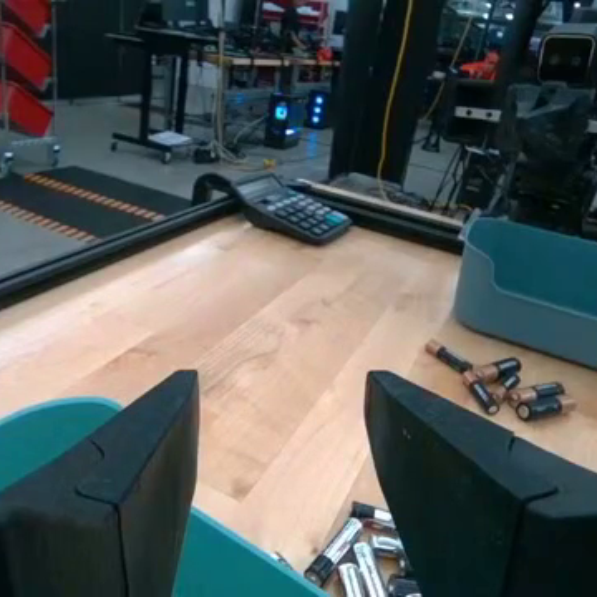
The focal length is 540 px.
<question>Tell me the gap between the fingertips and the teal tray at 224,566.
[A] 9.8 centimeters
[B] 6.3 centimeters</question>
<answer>[A]</answer>
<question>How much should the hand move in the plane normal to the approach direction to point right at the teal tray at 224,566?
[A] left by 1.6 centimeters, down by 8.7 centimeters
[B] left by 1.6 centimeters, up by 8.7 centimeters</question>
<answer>[A]</answer>
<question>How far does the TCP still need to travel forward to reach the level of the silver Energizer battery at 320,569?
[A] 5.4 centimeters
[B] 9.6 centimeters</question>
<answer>[B]</answer>
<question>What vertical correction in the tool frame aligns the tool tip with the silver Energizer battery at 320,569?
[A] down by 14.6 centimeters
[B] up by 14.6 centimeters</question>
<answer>[A]</answer>
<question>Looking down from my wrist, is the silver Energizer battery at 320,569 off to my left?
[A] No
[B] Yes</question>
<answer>[A]</answer>
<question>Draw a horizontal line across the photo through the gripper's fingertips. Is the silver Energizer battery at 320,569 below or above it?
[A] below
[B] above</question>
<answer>[A]</answer>
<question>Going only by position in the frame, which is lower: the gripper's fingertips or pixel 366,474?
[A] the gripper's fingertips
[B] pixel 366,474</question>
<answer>[B]</answer>
